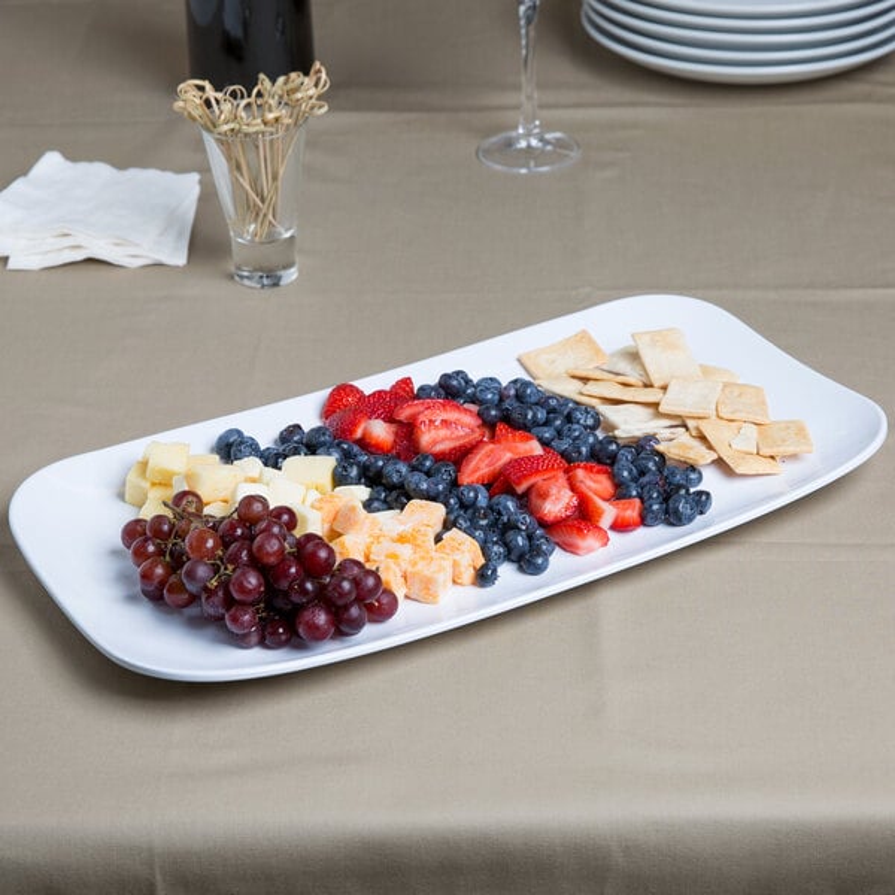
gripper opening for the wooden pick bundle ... 0.09 m.
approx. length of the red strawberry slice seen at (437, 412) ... 0.04 m.
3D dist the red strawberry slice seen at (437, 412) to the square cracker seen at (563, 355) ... 0.12 m.
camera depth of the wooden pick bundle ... 1.34 m.
